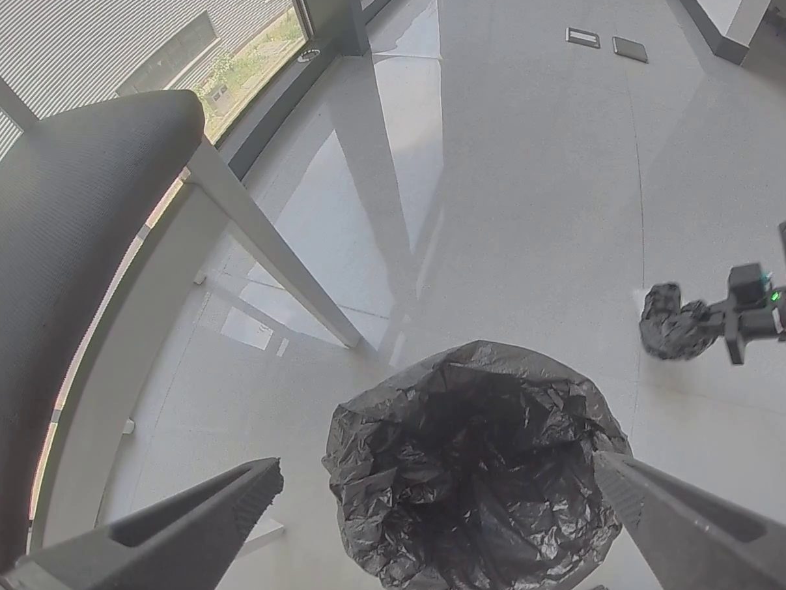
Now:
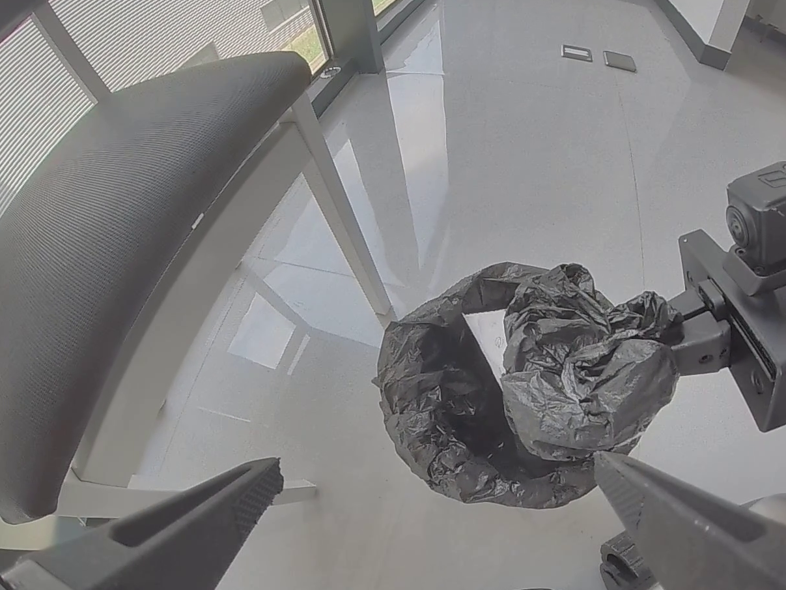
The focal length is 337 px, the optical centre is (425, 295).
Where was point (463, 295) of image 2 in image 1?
[422, 386]
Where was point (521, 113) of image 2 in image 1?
[518, 106]
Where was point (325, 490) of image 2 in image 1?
[292, 531]
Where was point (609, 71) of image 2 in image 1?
[617, 60]
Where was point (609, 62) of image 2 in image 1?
[618, 49]
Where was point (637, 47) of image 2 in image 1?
[649, 34]
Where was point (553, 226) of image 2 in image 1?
[546, 246]
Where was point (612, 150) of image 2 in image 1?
[618, 155]
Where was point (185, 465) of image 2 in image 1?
[158, 494]
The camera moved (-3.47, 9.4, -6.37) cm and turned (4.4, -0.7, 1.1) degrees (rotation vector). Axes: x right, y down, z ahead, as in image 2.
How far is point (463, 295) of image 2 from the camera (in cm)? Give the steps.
Same point in image 1: (422, 386)
Lens distortion: small
Corrected for the turn = (422, 386) rotated by (-4.4, 0.7, -1.1) degrees = (428, 414)
Shift in y = 414 − 295 = 119 px
Pixels from centre = 414 − 295 = 119 px
Depth = (focal length × move down − pixels from centre × move ahead) ÷ shift = (337 × 9.4 − 119 × (-6.37)) ÷ 119 = (3167.8 − (-758.03)) ÷ 119 = 3925.83 ÷ 119 = 33.0 cm
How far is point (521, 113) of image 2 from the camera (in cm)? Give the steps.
Same point in image 1: (518, 106)
Lens distortion: too large to triangulate
Estimated depth ≈ 86.3 cm
